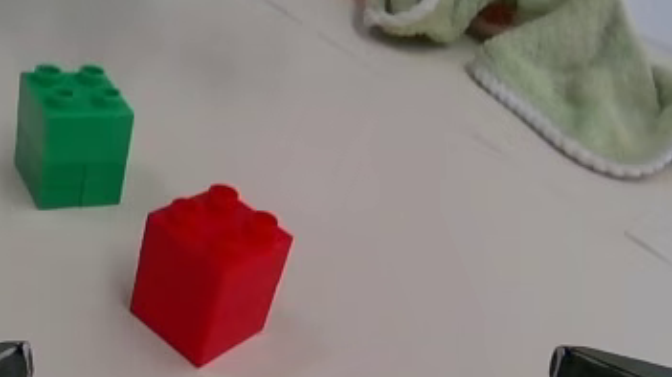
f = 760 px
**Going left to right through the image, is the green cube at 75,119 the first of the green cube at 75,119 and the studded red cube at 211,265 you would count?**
Yes.

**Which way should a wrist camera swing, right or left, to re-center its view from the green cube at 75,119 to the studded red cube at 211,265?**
Right.

